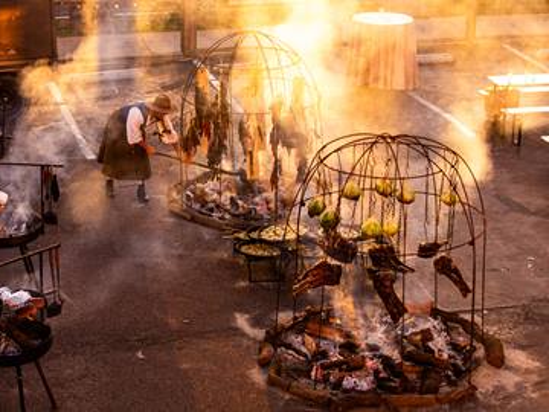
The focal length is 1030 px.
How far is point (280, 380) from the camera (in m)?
10.016
